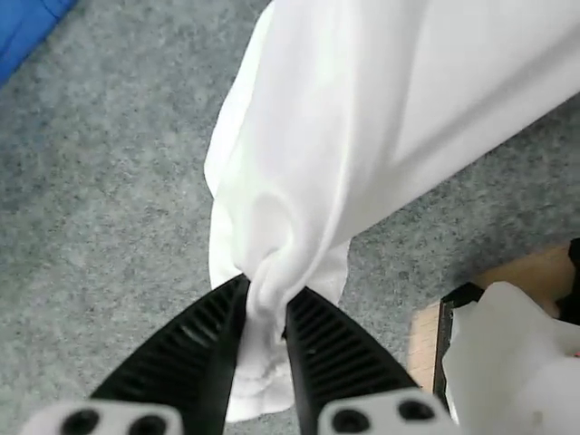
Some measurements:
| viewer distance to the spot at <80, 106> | 17.3 centimetres |
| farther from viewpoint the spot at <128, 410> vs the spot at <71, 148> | The spot at <71, 148> |
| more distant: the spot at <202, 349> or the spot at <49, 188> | The spot at <49, 188> |
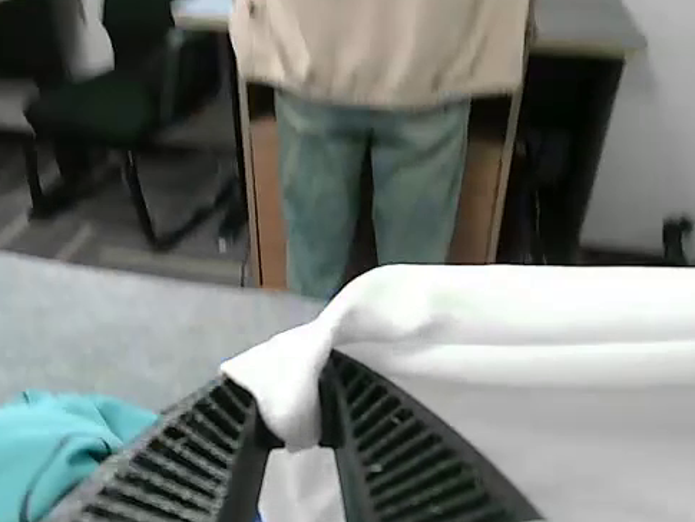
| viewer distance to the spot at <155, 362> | 60.0 centimetres |
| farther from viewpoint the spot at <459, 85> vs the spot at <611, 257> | The spot at <611, 257> |
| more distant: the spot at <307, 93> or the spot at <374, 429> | The spot at <307, 93> |
